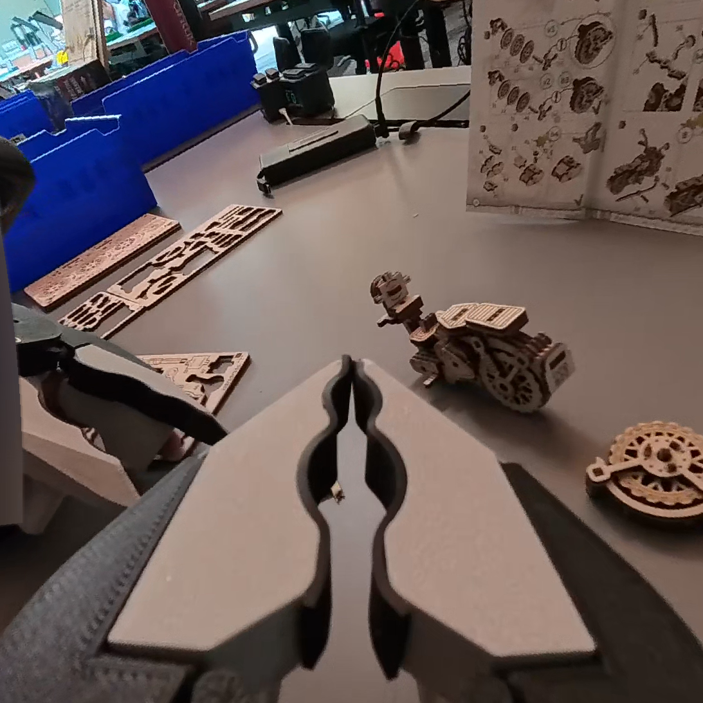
Q1. Checking: how far is the model seen at (480,358) from my camera right now in centimetres? Number only.
A1. 23.5

Q2. In terms of depth, which comes first from the camera: the instruction sheet seen at (660,37) or the wheel assembly seen at (662,472)?
A2. wheel assembly

Q3. How far away from the viewer does the spot at (33,47) sit in centimetres? Number only.
A3. 515.3

Q4. From this vantage point, how far off is the spot at (694,422) in centimetres? Number only.
A4. 20.3

Q5. How much more depth does the spot at (146,260) have than the spot at (123,494) in centimetres? Number only.
A5. 34.5

Q6. Could you estimate how far the spot at (295,603) is from the camera in centimetres? Number only.
A6. 6.6

Q7. Work out how far the wheel assembly seen at (662,472) is from the instruction sheet seen at (660,37). Use centimetres. Number only.
A7. 23.5

